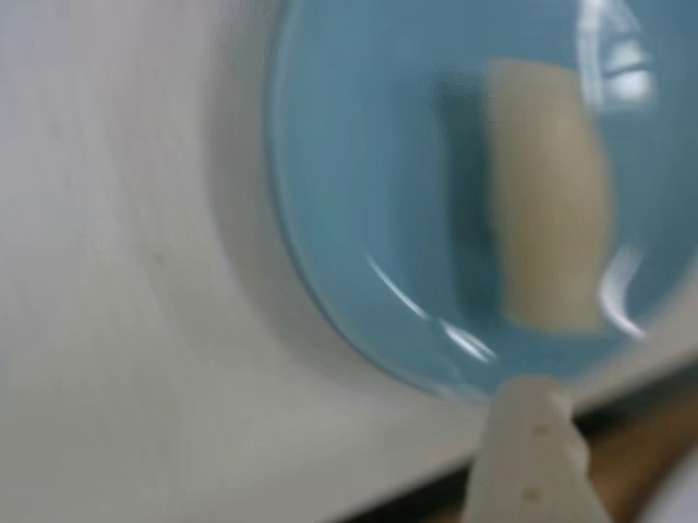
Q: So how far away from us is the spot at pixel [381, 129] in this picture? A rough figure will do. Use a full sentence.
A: The z-distance from the camera to the spot at pixel [381, 129] is 9 in.
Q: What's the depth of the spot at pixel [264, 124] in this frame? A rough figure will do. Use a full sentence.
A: Measured from the camera, the spot at pixel [264, 124] is 8 in away.
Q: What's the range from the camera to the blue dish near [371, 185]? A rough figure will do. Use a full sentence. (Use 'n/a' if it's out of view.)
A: In camera coordinates, the blue dish near [371, 185] has a depth of 9 in.
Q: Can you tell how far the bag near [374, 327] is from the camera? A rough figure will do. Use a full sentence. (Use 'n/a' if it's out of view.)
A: n/a
